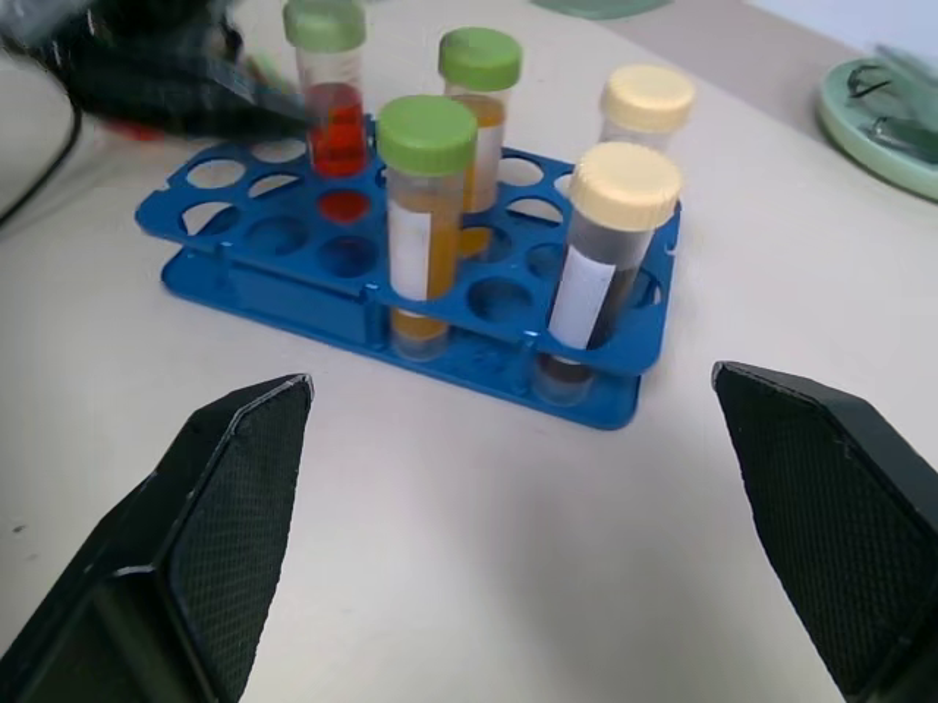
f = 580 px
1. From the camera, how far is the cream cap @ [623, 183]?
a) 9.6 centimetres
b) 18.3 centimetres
b)
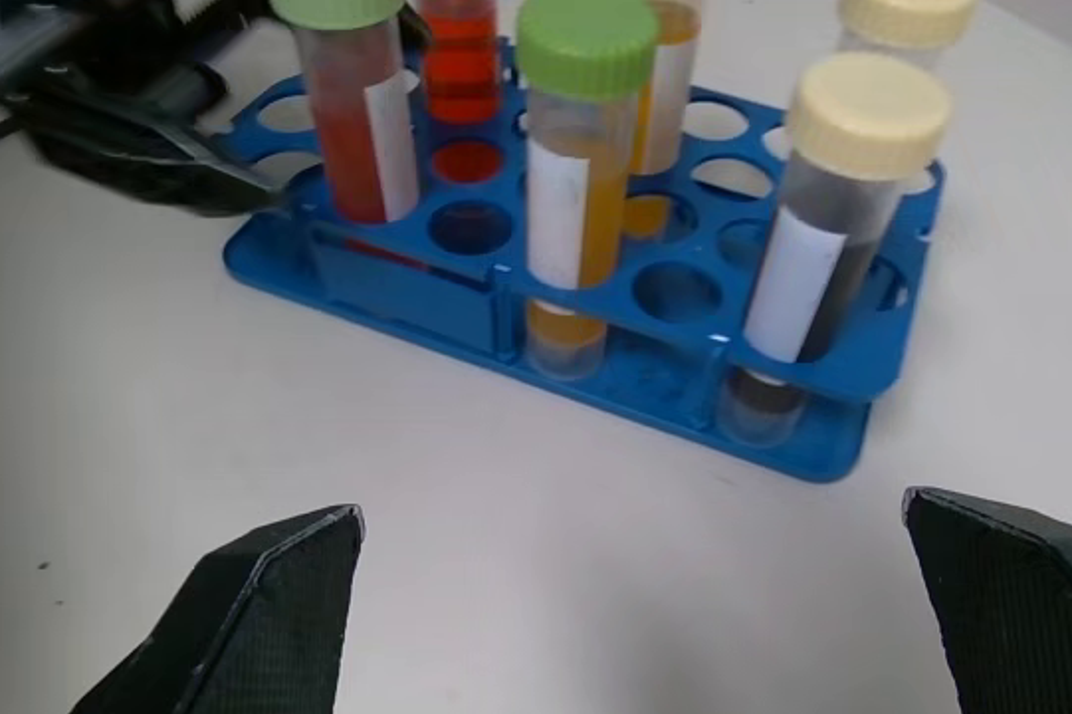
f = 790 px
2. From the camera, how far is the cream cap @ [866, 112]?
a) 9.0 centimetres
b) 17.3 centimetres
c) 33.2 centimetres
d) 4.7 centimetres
b)
